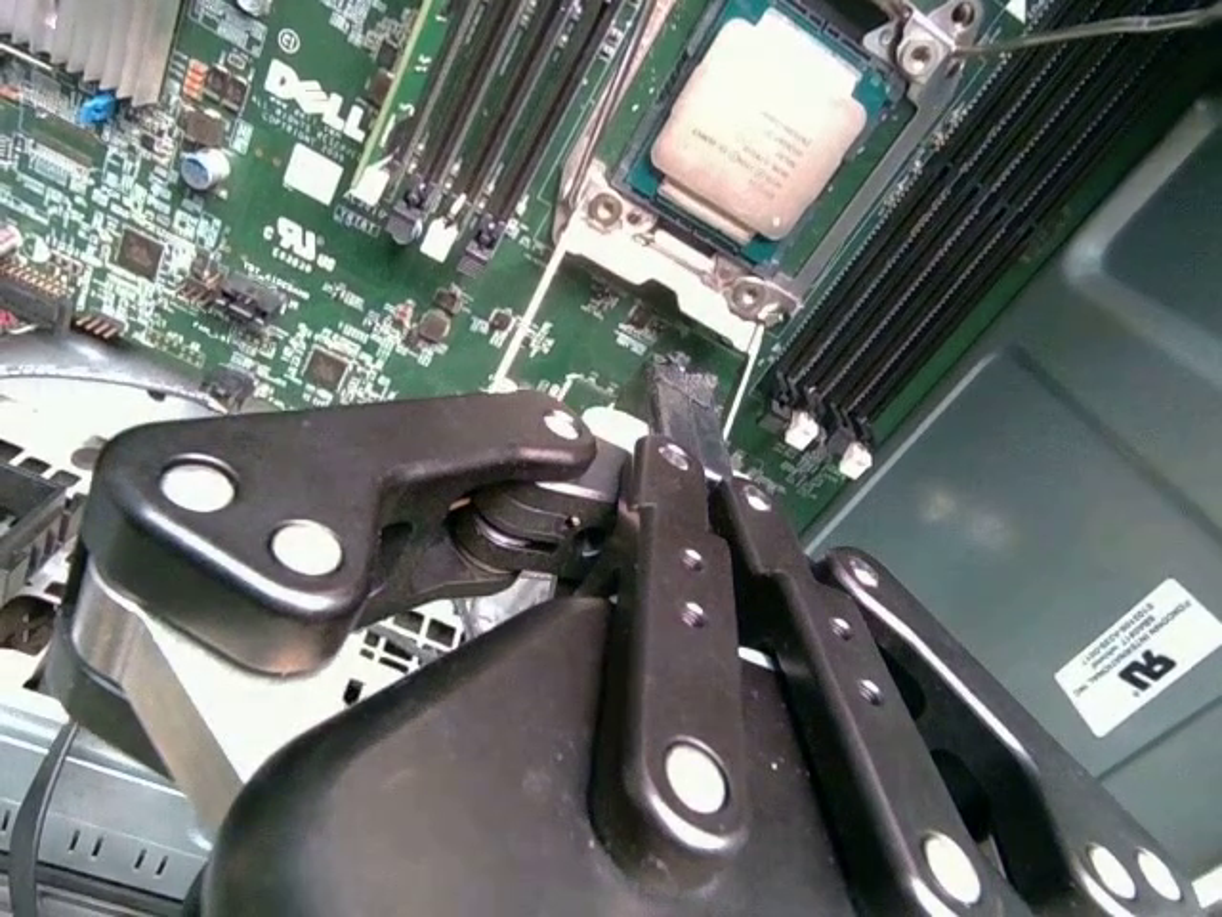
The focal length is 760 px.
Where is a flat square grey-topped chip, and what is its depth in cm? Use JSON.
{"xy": [772, 132], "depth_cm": 18.5}
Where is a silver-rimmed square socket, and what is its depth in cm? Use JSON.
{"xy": [617, 214], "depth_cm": 19.8}
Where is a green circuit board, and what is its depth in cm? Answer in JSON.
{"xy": [363, 251], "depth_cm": 21.1}
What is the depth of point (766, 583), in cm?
10.3
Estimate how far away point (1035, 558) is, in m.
0.17
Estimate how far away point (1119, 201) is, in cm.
20.0
